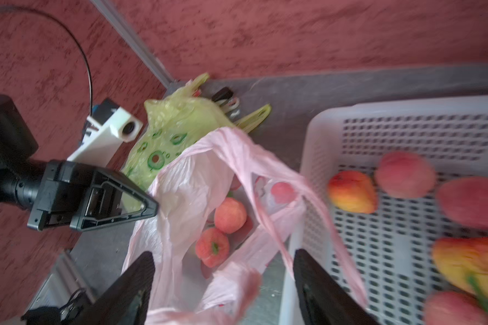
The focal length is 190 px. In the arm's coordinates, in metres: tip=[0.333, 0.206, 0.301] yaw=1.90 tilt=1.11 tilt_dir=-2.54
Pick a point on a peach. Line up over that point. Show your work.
Peach: at (404, 174)
Where the gripper would land: (303, 279)
Offset right in the image ≈ 0.167 m
Offset up in the image ≈ 0.115 m
Image right, in the arm's axes = (cos(yaw), sin(yaw)) = (cos(1.90), sin(1.90)) = (-0.323, 0.946)
Image up, in the arm's axes = (-sin(yaw), cos(yaw)) = (-0.946, -0.323)
Move = offset right · image right + offset up · image up = 0.167 · (-0.323, 0.946) + 0.115 · (-0.946, -0.323) = (-0.163, 0.121) m
Target = tip + move = (0.333, 0.206) + (-0.163, 0.121) = (0.170, 0.327) m
Length of the move = √((-0.163)² + 0.121²) = 0.203 m
Lined up already (within 0.02 m)? 0.203 ≥ 0.02, so no
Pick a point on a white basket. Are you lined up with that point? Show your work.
White basket: at (439, 128)
Where the gripper would land: (303, 279)
Offset right in the image ≈ 0.226 m
Offset up in the image ≈ 0.166 m
Image right, in the arm's axes = (cos(yaw), sin(yaw)) = (cos(1.90), sin(1.90)) = (-0.323, 0.946)
Image up, in the arm's axes = (-sin(yaw), cos(yaw)) = (-0.946, -0.323)
Move = offset right · image right + offset up · image up = 0.226 · (-0.323, 0.946) + 0.166 · (-0.946, -0.323) = (-0.230, 0.160) m
Target = tip + move = (0.333, 0.206) + (-0.230, 0.160) = (0.103, 0.366) m
Length of the move = √((-0.230)² + 0.160²) = 0.280 m
Lined up (within 0.02 m)? 0.280 ≥ 0.02, so no
